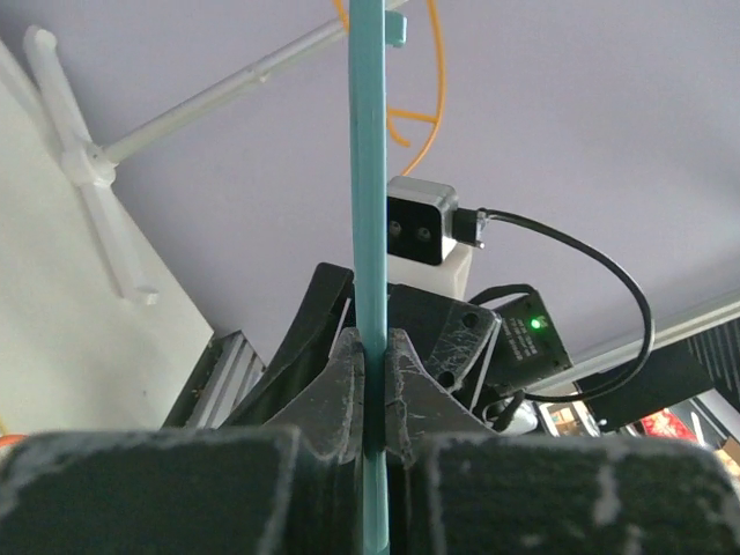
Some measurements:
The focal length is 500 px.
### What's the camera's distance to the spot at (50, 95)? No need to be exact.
About 61 cm.

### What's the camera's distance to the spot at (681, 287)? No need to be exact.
About 80 cm.

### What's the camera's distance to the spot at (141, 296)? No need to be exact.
About 59 cm.

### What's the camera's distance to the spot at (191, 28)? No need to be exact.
About 63 cm.

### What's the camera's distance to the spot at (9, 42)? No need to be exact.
About 63 cm.

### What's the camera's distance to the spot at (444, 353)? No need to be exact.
About 24 cm.

